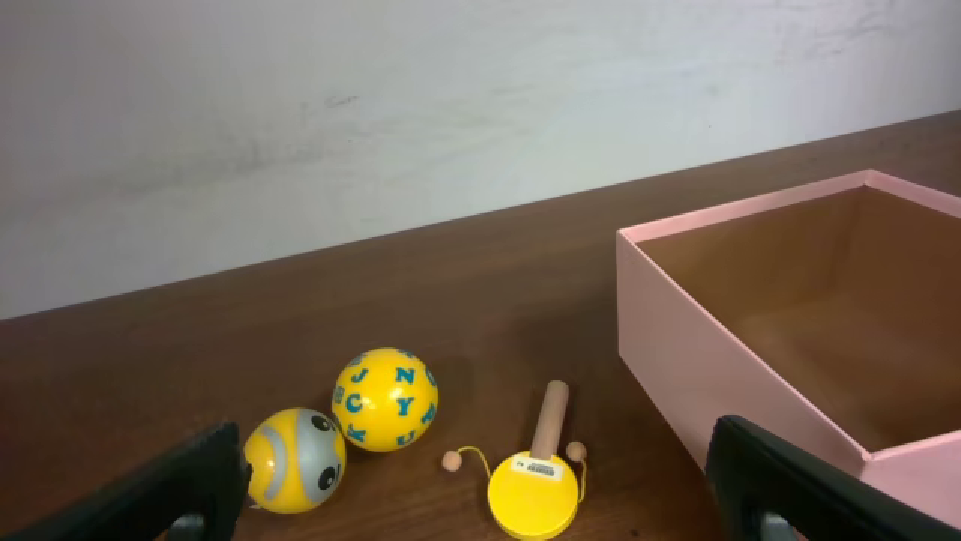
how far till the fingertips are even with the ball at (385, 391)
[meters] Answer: I'd say 0.151 m.
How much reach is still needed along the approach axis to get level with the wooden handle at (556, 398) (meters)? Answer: 0.174 m or so.
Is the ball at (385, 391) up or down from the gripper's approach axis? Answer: Shift down.
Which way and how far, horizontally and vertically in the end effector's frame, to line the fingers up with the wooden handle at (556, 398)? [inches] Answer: Shift 1.9 in right and 5.5 in down.
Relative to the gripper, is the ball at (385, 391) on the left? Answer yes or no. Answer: Yes.
